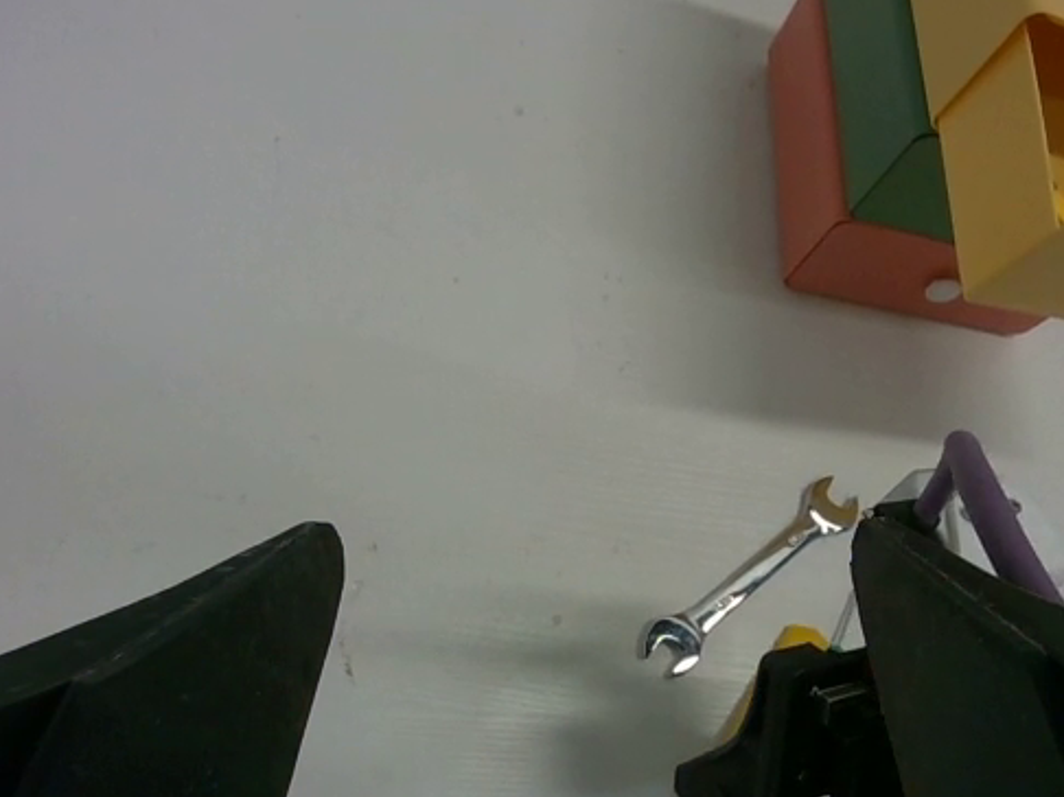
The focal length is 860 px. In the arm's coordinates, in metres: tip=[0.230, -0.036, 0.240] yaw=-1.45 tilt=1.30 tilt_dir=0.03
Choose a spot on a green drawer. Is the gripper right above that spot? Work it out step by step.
Green drawer: at (887, 114)
Where the gripper would land: (436, 699)
Offset right in the image: about 0.190 m
Offset up in the image: about 0.277 m
Image right, in the arm's axes = (cos(yaw), sin(yaw)) = (cos(-1.45), sin(-1.45)) = (0.121, -0.993)
Image up, in the arm's axes = (-sin(yaw), cos(yaw)) = (0.993, 0.121)
Move = offset right * image right + offset up * image up = 0.190 * (0.121, -0.993) + 0.277 * (0.993, 0.121) = (0.298, -0.155) m
Goal = tip + move = (0.230, -0.036) + (0.298, -0.155) = (0.528, -0.191) m
Length of the move = sqrt(0.298^2 + (-0.155)^2) = 0.336 m
Lined up (within 0.02 m)? 0.336 >= 0.02, so no
